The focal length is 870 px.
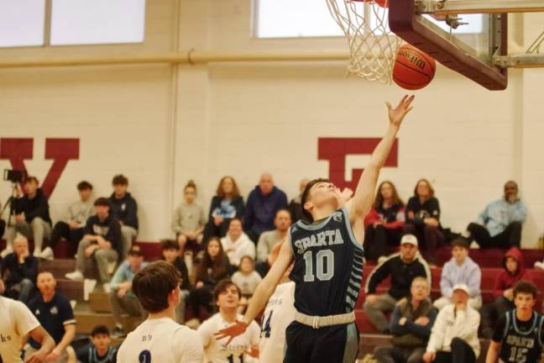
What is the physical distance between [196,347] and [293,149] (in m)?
10.0

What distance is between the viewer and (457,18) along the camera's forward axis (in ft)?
18.4

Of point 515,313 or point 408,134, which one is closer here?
point 515,313

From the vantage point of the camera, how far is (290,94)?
14.5 meters

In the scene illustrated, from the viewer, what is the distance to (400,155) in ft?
46.0

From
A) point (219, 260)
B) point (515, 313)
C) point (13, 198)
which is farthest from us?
point (13, 198)

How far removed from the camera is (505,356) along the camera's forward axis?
8.86 metres

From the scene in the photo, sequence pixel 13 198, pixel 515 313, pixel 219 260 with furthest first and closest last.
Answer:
pixel 13 198 > pixel 219 260 > pixel 515 313

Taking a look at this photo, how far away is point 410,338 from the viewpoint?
10594mm

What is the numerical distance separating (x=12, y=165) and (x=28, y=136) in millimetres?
606

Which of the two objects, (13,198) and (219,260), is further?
(13,198)

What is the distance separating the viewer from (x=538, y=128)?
13422 mm

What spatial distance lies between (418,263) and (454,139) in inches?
122

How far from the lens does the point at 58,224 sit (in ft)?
46.9

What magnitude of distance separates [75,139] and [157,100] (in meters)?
1.65

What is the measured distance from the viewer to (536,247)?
13242 mm

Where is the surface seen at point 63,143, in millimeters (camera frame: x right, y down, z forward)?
(-3679, -674, 15359)

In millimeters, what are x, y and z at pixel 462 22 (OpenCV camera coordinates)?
(1246, -1038, 5684)

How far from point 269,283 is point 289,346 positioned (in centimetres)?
40

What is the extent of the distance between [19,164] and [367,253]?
658 centimetres

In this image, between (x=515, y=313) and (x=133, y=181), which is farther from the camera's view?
(x=133, y=181)

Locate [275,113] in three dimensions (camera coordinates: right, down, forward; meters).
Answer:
(0.06, -1.14, 14.57)

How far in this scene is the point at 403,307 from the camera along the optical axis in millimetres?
10914
